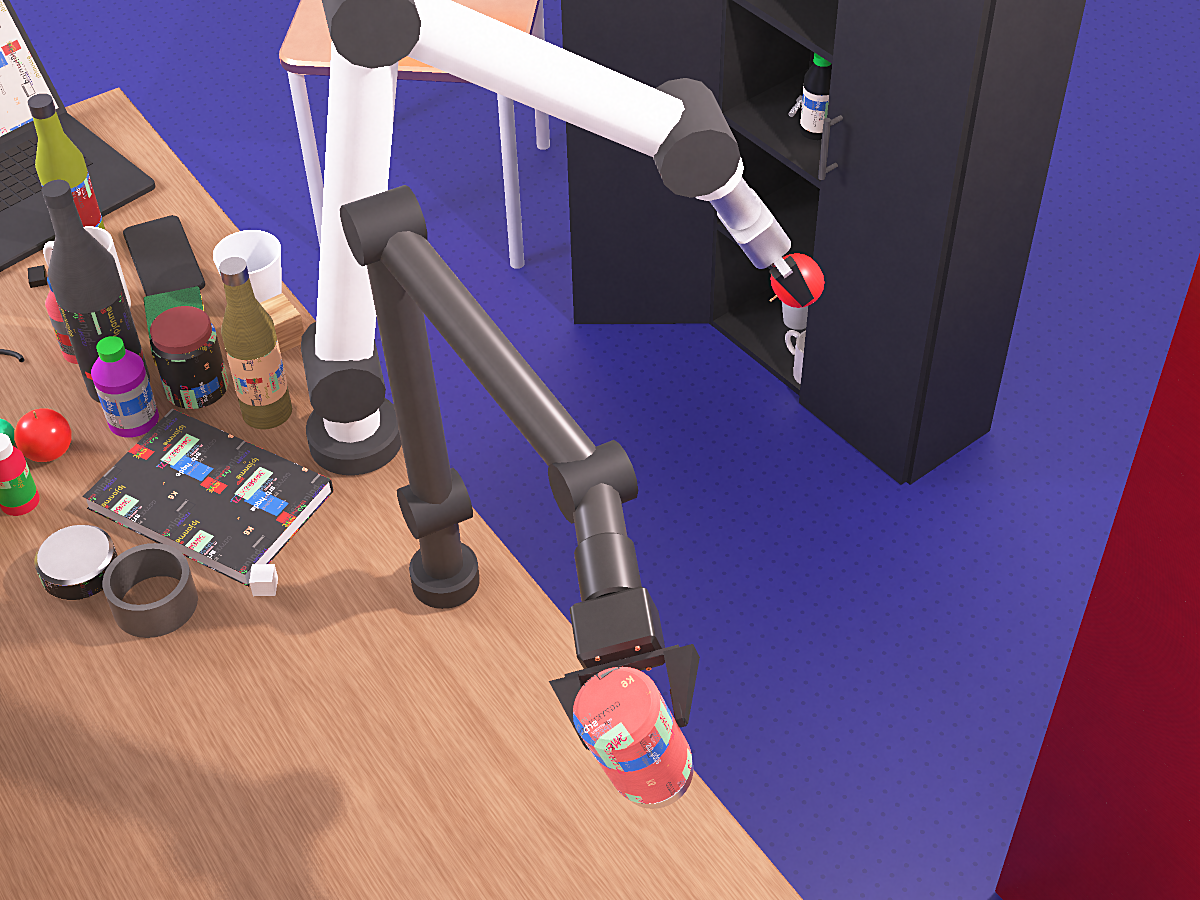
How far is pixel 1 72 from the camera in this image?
235.3 centimetres

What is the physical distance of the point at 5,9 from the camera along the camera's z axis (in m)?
2.345

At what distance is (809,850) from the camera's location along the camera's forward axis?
2.424 meters

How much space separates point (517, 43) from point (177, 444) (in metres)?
0.663

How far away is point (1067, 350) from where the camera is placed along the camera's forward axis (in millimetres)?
3109

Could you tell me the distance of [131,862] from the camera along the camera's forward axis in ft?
5.293

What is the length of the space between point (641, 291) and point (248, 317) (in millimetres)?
1326

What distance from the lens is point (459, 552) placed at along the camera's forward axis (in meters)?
1.785

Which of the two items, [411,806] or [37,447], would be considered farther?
[37,447]

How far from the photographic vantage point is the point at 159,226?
224.3cm

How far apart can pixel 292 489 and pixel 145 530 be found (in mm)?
168

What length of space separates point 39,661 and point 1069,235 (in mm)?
2270

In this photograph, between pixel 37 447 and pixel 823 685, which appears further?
pixel 823 685

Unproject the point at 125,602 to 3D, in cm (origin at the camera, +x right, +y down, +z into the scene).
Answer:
(-51.6, 16.6, 182.6)

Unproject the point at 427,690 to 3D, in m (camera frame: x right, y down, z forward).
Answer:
(-0.179, 0.249, 1.742)

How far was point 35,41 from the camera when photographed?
3.853m

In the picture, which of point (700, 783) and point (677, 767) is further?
point (700, 783)
